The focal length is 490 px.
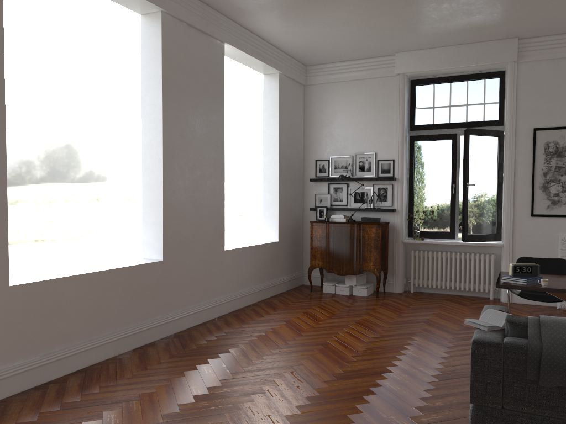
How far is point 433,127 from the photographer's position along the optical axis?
8.21 metres

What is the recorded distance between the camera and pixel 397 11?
6.28m

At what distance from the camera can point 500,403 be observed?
3.23m

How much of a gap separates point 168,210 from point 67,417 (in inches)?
102

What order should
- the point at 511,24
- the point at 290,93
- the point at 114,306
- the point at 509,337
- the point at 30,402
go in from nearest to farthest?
1. the point at 509,337
2. the point at 30,402
3. the point at 114,306
4. the point at 511,24
5. the point at 290,93

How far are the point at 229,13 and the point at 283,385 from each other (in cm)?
473

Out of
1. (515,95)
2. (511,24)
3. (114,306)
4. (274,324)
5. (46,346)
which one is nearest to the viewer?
(46,346)

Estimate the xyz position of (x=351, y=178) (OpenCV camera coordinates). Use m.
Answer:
(1.17, -0.75, 8.33)

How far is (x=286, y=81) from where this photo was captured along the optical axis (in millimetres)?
8274

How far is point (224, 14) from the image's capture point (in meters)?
6.40

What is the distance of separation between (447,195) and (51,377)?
21.1 ft

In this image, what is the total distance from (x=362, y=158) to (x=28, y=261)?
11.8 meters

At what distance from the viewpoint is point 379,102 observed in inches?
328

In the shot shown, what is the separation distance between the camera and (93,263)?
49.3ft

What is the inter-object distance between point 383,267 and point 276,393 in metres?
4.46

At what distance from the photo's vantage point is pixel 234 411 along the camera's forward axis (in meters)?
3.64

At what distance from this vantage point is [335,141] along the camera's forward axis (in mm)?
8716

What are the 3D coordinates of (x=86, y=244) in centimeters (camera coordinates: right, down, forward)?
(-840, 95, 2094)

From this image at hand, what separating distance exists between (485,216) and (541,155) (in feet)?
3.93

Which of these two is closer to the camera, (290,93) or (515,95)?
(515,95)

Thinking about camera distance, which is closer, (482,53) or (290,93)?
(482,53)

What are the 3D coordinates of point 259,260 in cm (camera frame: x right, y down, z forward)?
(-36, 59, 758)

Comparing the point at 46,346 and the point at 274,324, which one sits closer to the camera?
the point at 46,346
